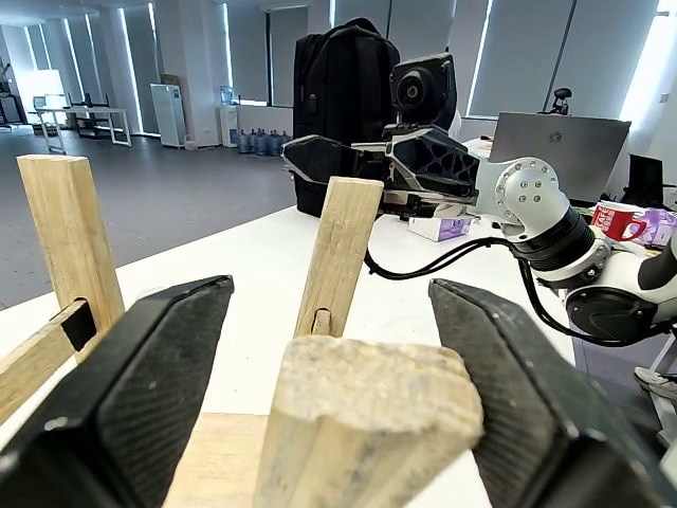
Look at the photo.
Which has the larger depth value, pixel <212, 294> or pixel <463, 199>?
I'd go with pixel <463, 199>.
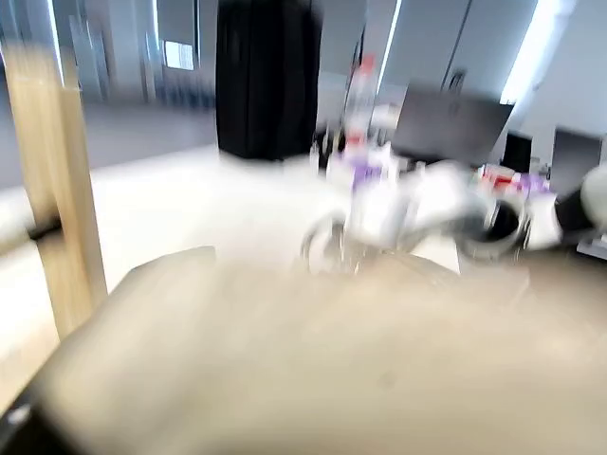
Which has the larger depth value, pixel <300, 60> or pixel <398, 157>?
I'd go with pixel <398, 157>.
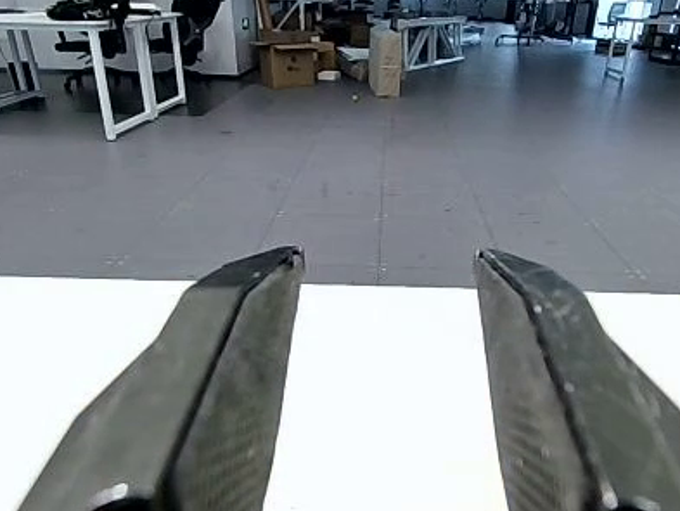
Which has the larger depth value, pixel <244, 394> or pixel <371, 489>?
I'd go with pixel <371, 489>.
